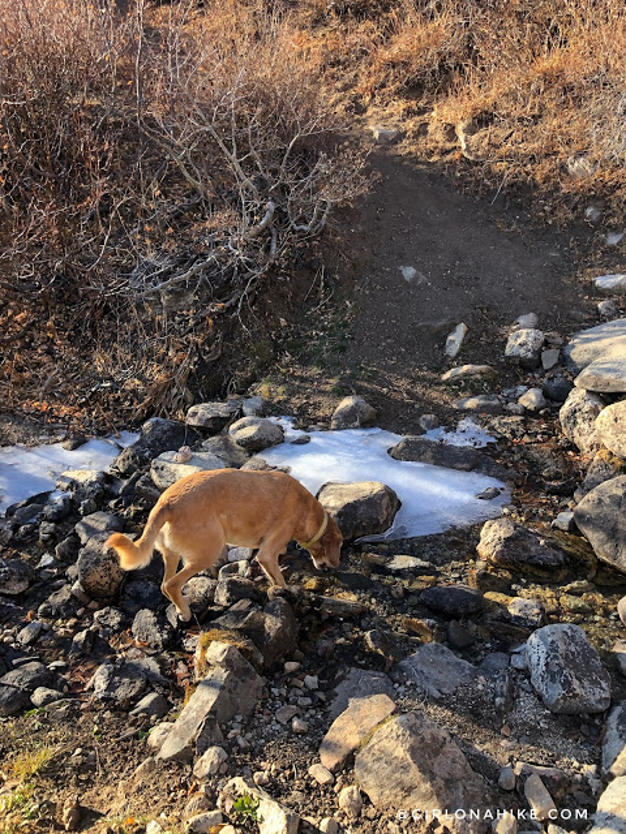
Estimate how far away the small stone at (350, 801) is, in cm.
360.7
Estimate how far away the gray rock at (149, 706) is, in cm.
446.9
